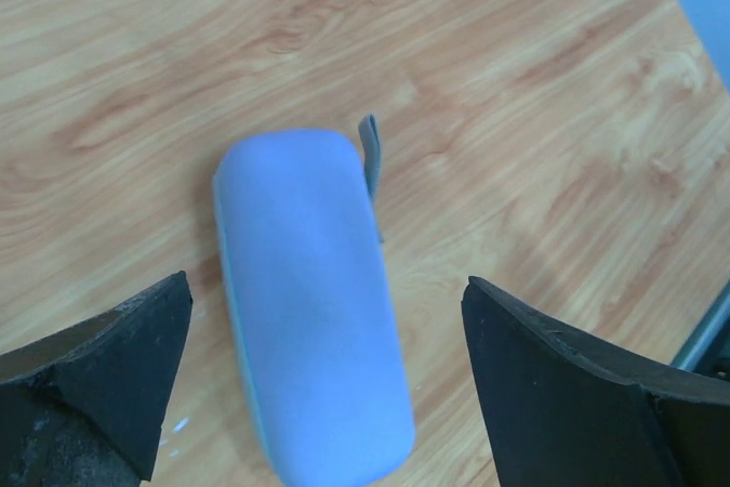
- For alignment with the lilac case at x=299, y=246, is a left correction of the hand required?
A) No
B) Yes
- B) Yes
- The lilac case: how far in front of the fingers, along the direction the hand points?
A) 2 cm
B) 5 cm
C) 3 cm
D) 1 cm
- B) 5 cm
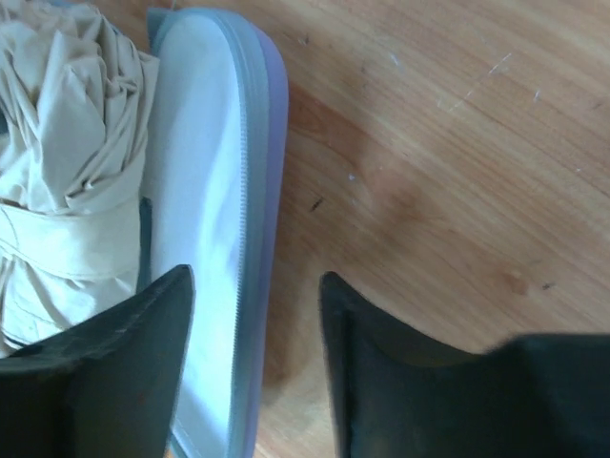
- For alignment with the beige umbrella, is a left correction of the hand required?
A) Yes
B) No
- A) Yes
